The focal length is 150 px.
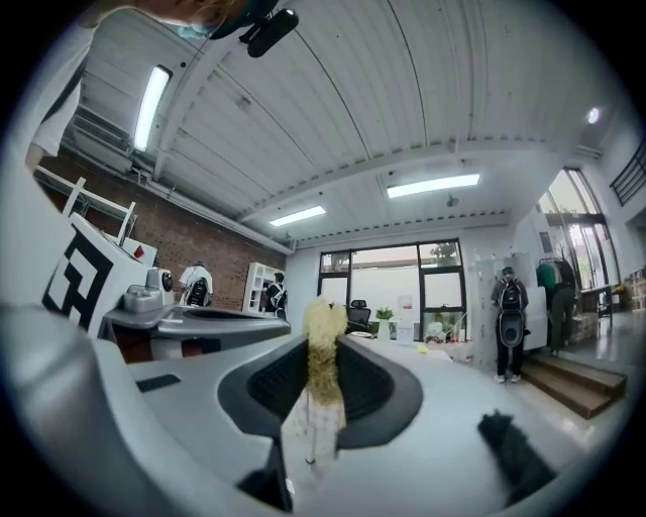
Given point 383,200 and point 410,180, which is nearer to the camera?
point 410,180

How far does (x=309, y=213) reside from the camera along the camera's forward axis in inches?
100.77

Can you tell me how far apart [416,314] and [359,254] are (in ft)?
6.73

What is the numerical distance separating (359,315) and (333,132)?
3253mm

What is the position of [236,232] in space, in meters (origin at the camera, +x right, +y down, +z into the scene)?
(-2.245, -0.685, 3.471)

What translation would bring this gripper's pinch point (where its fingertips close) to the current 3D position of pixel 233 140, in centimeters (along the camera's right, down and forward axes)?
(-122.7, -164.9, 143.2)

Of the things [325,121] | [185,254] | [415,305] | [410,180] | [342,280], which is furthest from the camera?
[342,280]

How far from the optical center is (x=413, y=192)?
177.3cm

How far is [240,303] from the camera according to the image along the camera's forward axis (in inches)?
133.01

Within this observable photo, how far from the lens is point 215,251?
9.761 feet

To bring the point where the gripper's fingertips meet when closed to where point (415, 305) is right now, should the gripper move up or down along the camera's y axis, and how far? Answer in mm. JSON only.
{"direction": "down", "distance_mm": 973}

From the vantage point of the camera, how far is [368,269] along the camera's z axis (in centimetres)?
385.0

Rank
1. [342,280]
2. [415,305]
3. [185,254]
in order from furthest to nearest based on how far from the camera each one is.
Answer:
[342,280] > [415,305] > [185,254]

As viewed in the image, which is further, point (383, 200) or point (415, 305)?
point (415, 305)

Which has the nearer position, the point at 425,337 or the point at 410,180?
the point at 410,180

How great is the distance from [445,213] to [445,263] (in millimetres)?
1114

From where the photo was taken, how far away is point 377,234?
139.26 inches

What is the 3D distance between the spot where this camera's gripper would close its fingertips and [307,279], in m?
4.34

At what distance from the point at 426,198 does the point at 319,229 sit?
2579 millimetres

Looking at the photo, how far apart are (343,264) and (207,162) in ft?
12.40

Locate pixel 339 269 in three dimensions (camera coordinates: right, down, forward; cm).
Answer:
(38.6, 25.9, 422.9)

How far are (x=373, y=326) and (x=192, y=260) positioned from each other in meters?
4.30

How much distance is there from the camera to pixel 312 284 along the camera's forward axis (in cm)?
425.9

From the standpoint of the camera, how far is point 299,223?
12.144 ft

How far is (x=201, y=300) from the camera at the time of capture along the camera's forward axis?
1.86 m

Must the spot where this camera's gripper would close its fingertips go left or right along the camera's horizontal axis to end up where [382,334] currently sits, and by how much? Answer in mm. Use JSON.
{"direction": "right", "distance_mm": 436}

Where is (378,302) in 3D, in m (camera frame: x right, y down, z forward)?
(1.266, 1.034, 3.510)
